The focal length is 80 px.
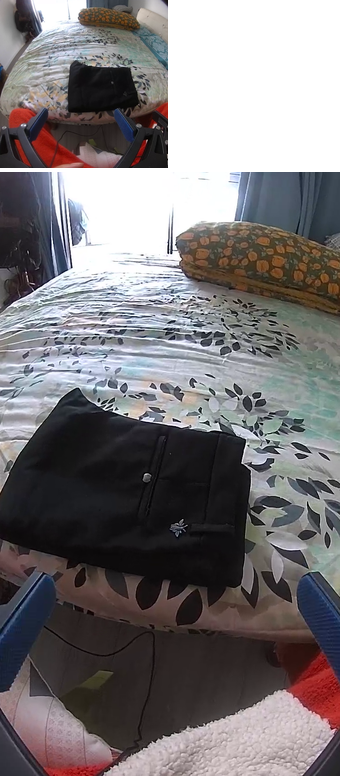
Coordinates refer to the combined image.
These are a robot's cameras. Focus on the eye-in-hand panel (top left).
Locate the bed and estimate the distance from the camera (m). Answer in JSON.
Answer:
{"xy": [50, 51], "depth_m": 0.570}

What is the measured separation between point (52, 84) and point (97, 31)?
0.820 metres

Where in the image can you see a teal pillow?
(159,49)

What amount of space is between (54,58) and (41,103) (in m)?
0.332

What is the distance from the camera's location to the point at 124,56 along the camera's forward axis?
20.64 inches

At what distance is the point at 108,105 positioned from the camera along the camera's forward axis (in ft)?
0.921

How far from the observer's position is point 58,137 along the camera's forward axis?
0.609m

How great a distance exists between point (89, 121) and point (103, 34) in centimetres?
86.4

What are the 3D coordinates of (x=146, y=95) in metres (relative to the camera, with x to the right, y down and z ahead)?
(0.341, 0.059, 0.335)

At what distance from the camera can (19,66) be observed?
1.662 feet

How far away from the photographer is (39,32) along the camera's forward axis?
193.8cm

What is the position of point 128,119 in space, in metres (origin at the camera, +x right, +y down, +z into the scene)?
(0.055, 0.042, 0.080)

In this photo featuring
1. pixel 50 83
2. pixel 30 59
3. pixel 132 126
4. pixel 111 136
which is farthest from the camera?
pixel 111 136

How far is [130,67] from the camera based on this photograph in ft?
1.492

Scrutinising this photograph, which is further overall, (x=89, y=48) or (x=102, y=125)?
(x=102, y=125)

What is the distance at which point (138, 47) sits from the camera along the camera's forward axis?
62.8 cm

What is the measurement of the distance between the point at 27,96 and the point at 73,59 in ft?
1.157

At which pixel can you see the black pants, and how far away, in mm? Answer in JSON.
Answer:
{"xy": [101, 88], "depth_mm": 317}

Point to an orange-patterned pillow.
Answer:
(109, 18)

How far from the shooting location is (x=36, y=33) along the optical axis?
1884mm

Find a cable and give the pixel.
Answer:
(87, 135)

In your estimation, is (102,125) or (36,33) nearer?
(102,125)
